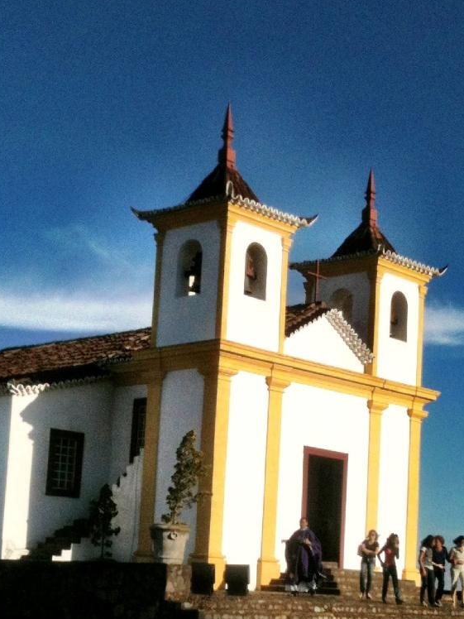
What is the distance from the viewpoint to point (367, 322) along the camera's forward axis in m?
24.3

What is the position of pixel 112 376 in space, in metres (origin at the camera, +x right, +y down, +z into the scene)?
(-2.48, 1.39, 23.21)

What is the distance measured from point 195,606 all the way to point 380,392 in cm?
930

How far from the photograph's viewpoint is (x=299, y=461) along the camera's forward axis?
2178cm

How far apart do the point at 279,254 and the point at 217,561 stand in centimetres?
617

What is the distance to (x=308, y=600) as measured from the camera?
59.9 feet

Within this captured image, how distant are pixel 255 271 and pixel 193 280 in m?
1.24

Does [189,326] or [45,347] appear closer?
[189,326]

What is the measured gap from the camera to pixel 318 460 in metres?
22.6

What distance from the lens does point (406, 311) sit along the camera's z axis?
989 inches

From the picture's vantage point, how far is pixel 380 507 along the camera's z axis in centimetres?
2323

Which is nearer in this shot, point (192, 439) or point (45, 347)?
point (192, 439)

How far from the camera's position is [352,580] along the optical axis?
2165cm

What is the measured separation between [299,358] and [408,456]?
383 centimetres

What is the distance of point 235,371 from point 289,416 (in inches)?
64.5

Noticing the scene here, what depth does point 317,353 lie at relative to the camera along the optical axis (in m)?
22.7

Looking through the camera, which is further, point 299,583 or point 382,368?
point 382,368

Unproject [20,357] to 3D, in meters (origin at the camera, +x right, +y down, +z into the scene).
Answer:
(-5.23, 1.17, 27.73)

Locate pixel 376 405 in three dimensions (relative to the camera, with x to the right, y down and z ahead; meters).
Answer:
(3.04, 2.03, 23.64)

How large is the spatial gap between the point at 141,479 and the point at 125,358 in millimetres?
2586

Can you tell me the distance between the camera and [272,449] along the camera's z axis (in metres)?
21.2
